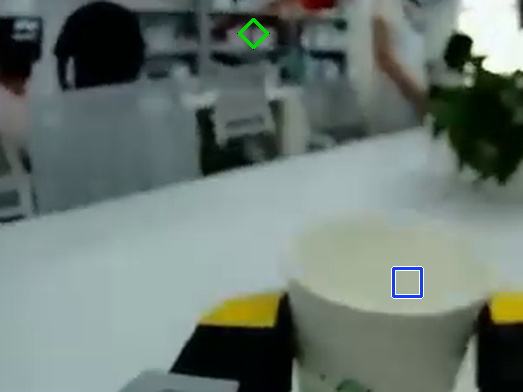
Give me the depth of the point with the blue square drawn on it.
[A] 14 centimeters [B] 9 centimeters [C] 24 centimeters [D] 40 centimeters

[B] 9 centimeters

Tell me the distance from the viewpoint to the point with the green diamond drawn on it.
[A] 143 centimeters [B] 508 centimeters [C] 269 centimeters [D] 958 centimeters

[B] 508 centimeters

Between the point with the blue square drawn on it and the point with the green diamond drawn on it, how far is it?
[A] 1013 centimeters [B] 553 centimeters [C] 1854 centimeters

[B] 553 centimeters

